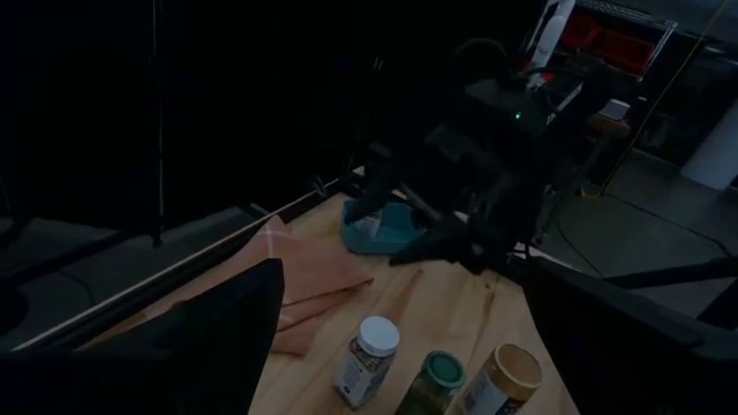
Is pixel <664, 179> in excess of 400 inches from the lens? no
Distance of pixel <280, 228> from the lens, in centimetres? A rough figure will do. 63 centimetres
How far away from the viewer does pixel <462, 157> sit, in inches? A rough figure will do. 15 inches
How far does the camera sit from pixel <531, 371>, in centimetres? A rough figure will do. 41 centimetres
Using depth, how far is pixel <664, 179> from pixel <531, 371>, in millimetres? 6097 millimetres
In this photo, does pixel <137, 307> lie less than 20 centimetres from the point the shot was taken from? no
